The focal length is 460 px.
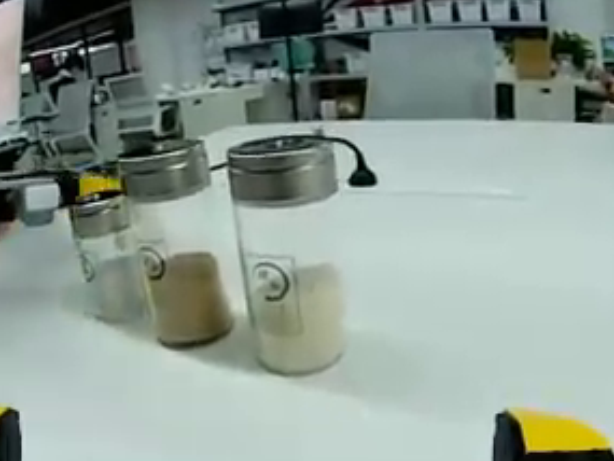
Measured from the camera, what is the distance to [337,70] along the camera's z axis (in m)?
5.234

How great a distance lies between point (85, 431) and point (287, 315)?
12.5 cm

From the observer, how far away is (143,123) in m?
3.609

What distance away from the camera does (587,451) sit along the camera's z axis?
81mm

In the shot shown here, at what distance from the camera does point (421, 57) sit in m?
1.452

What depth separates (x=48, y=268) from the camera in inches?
15.98

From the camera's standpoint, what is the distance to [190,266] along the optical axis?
26.0cm

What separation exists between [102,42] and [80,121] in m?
3.019

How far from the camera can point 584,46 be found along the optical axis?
250.8cm

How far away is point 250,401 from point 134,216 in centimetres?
12.3

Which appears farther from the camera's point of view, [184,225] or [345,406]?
[184,225]

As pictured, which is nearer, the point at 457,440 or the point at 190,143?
the point at 457,440

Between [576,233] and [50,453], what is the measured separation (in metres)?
0.442

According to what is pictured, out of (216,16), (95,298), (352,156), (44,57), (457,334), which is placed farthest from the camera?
(216,16)

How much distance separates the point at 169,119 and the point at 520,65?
9.063 ft

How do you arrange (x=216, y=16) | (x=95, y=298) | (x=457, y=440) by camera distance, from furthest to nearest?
1. (x=216, y=16)
2. (x=95, y=298)
3. (x=457, y=440)

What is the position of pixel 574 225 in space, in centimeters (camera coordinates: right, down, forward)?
(26.7, -0.3, 39.8)

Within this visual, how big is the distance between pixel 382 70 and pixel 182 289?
145.2 centimetres

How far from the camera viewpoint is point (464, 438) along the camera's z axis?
0.186 metres

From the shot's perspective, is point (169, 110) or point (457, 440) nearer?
point (457, 440)

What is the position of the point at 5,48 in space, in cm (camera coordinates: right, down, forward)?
(-46.4, -28.3, 55.3)

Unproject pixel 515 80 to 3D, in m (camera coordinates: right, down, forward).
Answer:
(1.354, -0.930, 2.578)

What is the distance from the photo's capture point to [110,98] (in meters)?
3.584
